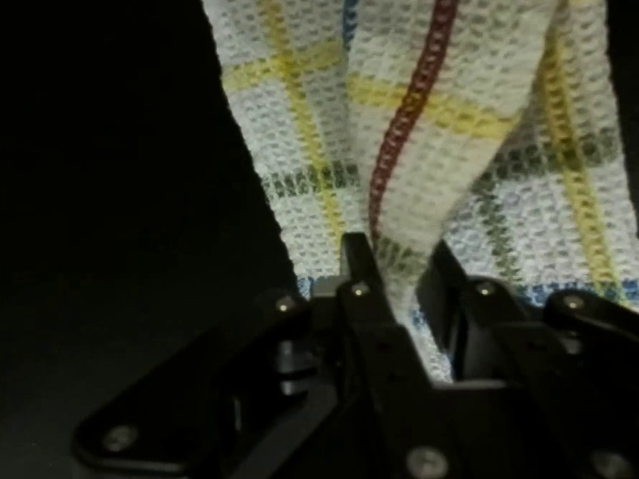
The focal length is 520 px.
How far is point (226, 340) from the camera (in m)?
0.108
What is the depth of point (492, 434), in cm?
8.6
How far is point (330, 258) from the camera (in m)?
0.201
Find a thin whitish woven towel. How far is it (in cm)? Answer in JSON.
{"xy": [416, 83], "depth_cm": 14.3}
